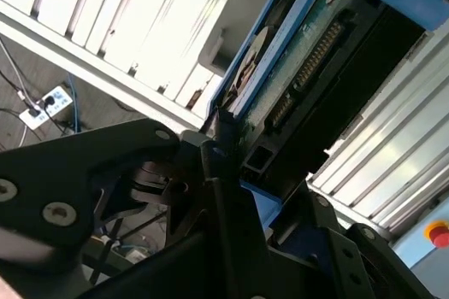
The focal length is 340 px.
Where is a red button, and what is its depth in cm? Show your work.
Pixel: (440, 236)
Endpoints: (436, 226), (447, 245)
Size in pixels = √((447 − 436)² + (245 − 226)²) = 22 px
Actual size ≈ 3.0 cm
Depth = focal length × actual size ÷ size in pixels = 340 × 3.0 ÷ 22 = 46.4 cm
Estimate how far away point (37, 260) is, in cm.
6.3
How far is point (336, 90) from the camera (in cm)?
10.4
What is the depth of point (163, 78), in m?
0.41
